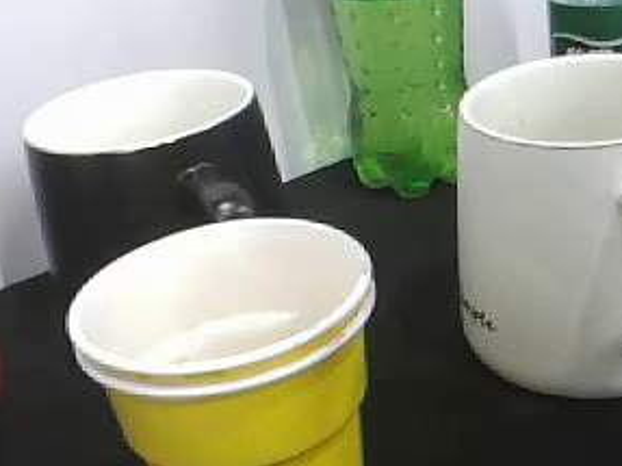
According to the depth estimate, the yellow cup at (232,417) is 24 centimeters from the camera.
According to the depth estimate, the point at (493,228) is 33 centimeters from the camera.
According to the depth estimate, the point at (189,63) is 49 centimeters from the camera.
